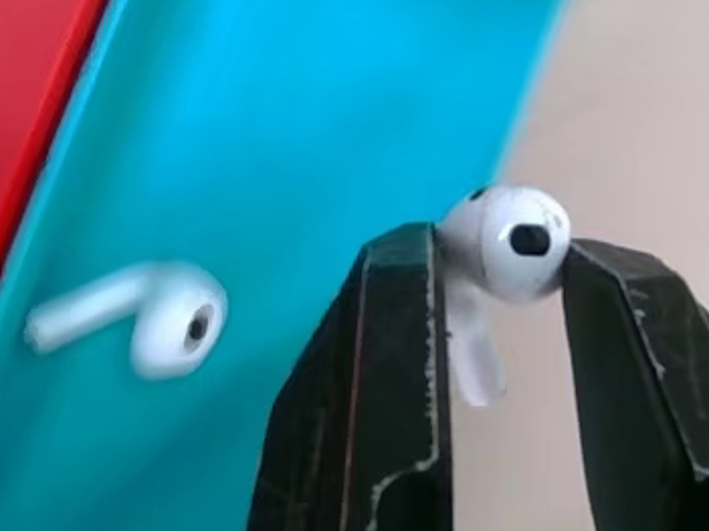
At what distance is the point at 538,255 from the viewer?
0.309ft

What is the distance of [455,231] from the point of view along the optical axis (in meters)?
0.096

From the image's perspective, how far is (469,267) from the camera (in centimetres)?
9.6

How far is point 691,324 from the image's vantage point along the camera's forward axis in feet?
0.238

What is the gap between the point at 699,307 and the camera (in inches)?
2.94

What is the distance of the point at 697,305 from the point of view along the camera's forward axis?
0.075 metres

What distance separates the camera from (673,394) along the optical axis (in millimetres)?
65

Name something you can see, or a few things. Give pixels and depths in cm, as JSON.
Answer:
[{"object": "earbud", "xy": [505, 245], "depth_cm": 9.2}]

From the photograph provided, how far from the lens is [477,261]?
0.095 meters
